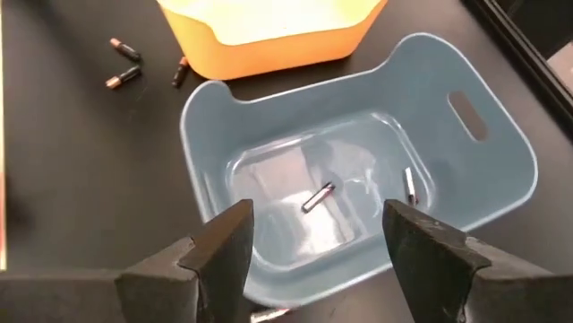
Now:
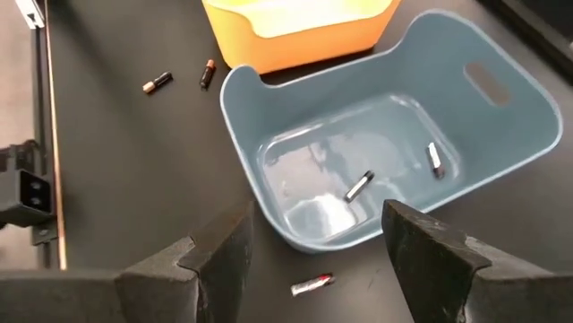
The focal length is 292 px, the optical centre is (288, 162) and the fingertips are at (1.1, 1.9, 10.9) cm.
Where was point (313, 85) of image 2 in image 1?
[289, 101]
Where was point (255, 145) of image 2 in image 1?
[222, 162]
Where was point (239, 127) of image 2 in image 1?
[204, 147]
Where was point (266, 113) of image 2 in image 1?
[236, 128]
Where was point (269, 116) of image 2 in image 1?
[240, 130]
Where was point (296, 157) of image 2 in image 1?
[270, 174]
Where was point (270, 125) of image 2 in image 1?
[241, 139]
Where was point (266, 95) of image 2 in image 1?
[236, 110]
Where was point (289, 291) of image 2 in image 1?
[248, 319]
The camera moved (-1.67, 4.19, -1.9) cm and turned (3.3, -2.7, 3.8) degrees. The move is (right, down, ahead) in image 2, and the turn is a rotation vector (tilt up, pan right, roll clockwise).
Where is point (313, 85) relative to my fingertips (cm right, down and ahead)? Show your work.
Match in image 1: (289, 101)
Lens distortion: small
Without the rotation = (289, 101) rotated by (-3.3, 2.7, -3.8) degrees = (299, 118)
Shift in y = 118 − 85 = 33 px
Pixels from centre = 118 − 162 = -44 px
Depth = (focal length × move down − pixels from centre × move ahead) / shift = (292 × 4.19 − (-44) × (-1.9)) / 33 = (1223.48 − 83.6) / 33 = 1139.88 / 33 = 34.5 cm
Right of the camera = (x − centre x) × depth / focal length = (313 − 288) × 34.5 / 292 = 3.0 cm
Down from the camera = (y − centre y) × depth / focal length = (85 − 162) × 34.5 / 292 = -9.1 cm
Offset = (right, down, depth) − fingertips = (3.0, -9.1, 34.5) − (1.1, 1.9, 10.9) = (1.9, -11.0, 23.6) cm
Between the fingers? no
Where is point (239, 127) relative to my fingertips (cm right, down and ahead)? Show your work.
Match in image 1: (204, 147)
Lens distortion: small
Without the rotation = (204, 147) rotated by (-3.3, 2.7, -3.8) degrees = (219, 169)
Shift in y = 169 − 127 = 42 px
Pixels from centre = 169 − 162 = 7 px
Depth = (focal length × move down − pixels from centre × move ahead) / shift = (292 × 4.19 − 7 × (-1.9)) / 42 = (1223.48 − (-13.3)) / 42 = 1236.78 / 42 = 29.4 cm
Right of the camera = (x − centre x) × depth / focal length = (239 − 288) × 29.4 / 292 = -4.9 cm
Down from the camera = (y − centre y) × depth / focal length = (127 − 162) × 29.4 / 292 = -3.5 cm
Offset = (right, down, depth) − fingertips = (-4.9, -3.5, 29.4) − (1.1, 1.9, 10.9) = (-6.0, -5.4, 18.5) cm
Between the fingers? no
